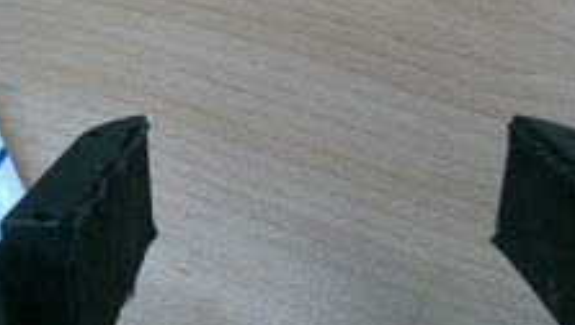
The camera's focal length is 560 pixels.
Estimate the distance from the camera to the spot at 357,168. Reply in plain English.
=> The distance from the camera to the spot at 357,168 comes out to 15.5 cm.
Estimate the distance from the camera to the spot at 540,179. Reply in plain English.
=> The distance from the camera to the spot at 540,179 comes out to 8.7 cm.
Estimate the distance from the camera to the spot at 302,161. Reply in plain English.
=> The distance from the camera to the spot at 302,161 comes out to 15.6 cm.
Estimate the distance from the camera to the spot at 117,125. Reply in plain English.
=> The distance from the camera to the spot at 117,125 comes out to 9.3 cm.
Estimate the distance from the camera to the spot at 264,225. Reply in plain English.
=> The distance from the camera to the spot at 264,225 comes out to 14.7 cm.
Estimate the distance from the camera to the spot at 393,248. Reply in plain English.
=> The distance from the camera to the spot at 393,248 comes out to 14.4 cm.
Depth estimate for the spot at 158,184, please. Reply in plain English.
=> The z-distance from the camera to the spot at 158,184 is 15.3 cm.
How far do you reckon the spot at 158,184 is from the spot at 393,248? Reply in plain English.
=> Between the spot at 158,184 and the spot at 393,248, the distance is 6.4 cm.
